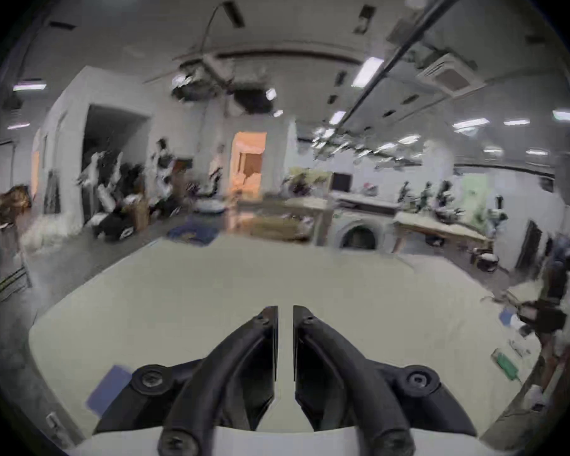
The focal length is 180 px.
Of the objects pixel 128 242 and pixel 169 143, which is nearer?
pixel 128 242

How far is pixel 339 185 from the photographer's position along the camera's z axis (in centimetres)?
763.1

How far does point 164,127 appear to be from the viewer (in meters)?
3.624

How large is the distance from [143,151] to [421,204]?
25.715 ft

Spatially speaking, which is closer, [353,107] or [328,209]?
[328,209]

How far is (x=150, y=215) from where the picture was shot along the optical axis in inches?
112.95

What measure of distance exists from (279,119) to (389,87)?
4.557m

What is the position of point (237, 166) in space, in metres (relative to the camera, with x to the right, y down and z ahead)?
(-1.685, -2.188, 6.034)

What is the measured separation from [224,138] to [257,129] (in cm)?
120.5

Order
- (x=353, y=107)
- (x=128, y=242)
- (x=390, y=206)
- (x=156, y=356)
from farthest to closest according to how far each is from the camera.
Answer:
(x=353, y=107), (x=128, y=242), (x=390, y=206), (x=156, y=356)

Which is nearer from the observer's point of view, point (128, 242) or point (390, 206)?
point (390, 206)

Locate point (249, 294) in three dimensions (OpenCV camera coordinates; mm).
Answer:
(-115, 215, 549)

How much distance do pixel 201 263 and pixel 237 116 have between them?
6447 mm

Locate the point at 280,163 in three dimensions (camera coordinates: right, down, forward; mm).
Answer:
(-139, -2250, 5954)

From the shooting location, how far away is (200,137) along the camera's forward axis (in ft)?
16.592

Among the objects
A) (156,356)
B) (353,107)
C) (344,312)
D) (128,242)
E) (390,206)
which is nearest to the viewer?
(156,356)

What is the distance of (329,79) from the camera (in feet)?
17.312

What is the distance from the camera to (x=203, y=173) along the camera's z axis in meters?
5.357

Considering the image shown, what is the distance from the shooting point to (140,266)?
0.545 metres

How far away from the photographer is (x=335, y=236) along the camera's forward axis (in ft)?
4.747

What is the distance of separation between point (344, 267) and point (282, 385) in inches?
25.39

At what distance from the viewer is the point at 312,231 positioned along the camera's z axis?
1817 millimetres

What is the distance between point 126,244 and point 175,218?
4.623ft
